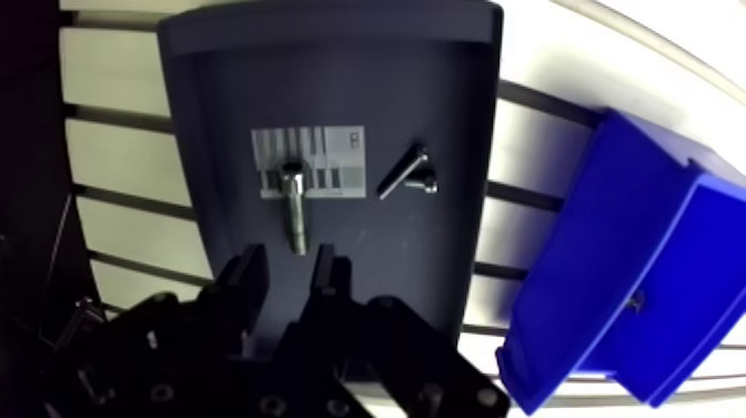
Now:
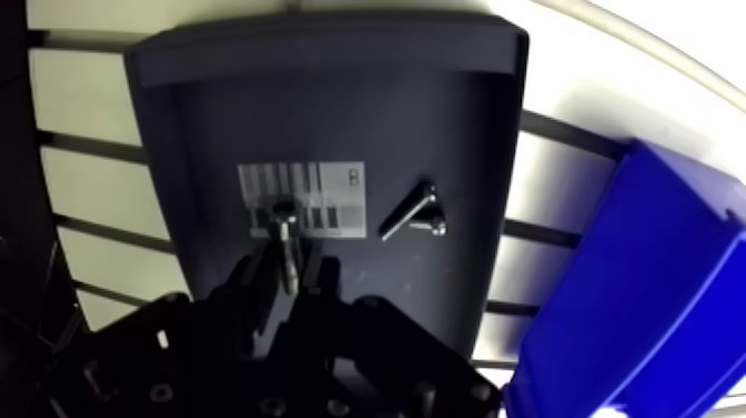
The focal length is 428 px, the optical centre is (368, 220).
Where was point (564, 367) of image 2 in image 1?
[552, 322]
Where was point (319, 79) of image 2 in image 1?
[324, 52]
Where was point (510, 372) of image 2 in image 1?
[501, 339]
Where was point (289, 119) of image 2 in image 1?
[298, 88]
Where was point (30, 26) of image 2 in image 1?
[62, 6]
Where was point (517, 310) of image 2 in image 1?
[507, 273]
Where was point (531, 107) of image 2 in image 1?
[512, 78]
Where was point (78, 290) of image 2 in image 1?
[91, 260]
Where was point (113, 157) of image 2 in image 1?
[135, 127]
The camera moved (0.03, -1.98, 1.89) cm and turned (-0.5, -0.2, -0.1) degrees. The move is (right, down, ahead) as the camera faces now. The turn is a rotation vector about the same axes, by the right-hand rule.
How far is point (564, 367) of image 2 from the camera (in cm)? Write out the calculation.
Match in image 1: (552, 322)
Lens distortion: too large to triangulate
Depth by eye ≈ 17.9 cm
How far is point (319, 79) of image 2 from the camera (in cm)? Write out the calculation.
Match in image 1: (324, 52)
Lens distortion: too large to triangulate
Depth by eye ≈ 14.2 cm
